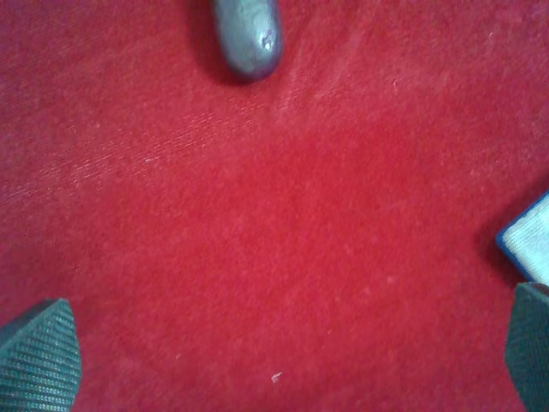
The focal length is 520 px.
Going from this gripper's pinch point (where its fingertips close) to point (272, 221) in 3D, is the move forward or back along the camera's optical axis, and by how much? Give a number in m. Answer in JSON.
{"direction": "forward", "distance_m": 0.237}

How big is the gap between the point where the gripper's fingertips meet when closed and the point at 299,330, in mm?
237

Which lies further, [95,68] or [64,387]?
[95,68]

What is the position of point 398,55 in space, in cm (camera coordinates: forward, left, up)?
(37.0, -8.5, 10.7)

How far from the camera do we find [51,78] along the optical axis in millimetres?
363

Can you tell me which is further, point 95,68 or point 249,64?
point 95,68

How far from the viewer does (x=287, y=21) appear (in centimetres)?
37.1

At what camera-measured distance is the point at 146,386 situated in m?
0.35

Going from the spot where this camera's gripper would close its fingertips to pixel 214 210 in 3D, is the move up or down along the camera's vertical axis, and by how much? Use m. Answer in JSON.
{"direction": "up", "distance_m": 0.026}

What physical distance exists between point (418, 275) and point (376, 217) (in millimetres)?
48

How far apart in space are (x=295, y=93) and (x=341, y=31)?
2.19 inches

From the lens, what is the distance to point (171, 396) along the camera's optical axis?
345 mm

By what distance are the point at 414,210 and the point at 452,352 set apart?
9.7 centimetres

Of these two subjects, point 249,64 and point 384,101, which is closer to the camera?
point 249,64

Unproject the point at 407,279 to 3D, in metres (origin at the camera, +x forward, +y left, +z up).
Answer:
(0.355, -0.088, -0.049)

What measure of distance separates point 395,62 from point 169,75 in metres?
0.16

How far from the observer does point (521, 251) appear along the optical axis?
0.33m

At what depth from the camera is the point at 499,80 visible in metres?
0.37

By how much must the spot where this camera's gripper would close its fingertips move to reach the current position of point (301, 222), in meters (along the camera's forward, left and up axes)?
(0.237, -0.013, 0.017)

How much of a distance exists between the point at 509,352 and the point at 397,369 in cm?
24.1

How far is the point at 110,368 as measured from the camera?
34.7 centimetres

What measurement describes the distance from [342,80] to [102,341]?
0.24 meters

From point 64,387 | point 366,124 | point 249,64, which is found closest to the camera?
point 64,387

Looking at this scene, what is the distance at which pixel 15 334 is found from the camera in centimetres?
9.8

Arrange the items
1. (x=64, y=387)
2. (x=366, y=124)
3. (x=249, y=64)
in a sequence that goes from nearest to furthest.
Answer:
(x=64, y=387), (x=249, y=64), (x=366, y=124)

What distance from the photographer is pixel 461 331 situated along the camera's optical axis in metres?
0.35

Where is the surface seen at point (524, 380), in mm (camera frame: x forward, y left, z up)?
(113, -53, -37)
